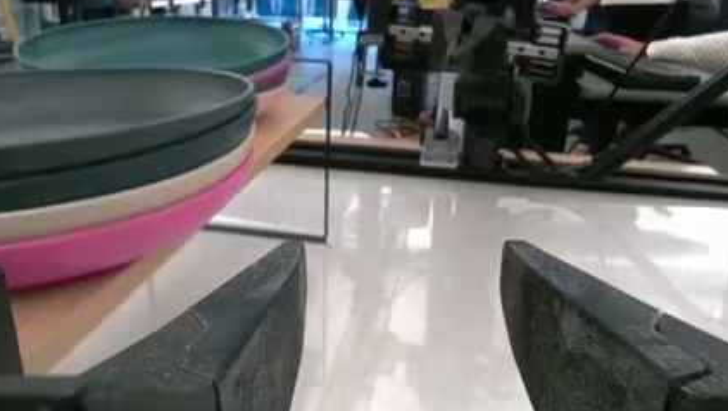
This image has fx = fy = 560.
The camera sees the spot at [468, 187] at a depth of 75.0 cm.
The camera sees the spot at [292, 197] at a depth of 69.1 cm.
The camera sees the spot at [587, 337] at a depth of 7.5 cm.
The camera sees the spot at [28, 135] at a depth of 29.6 cm.
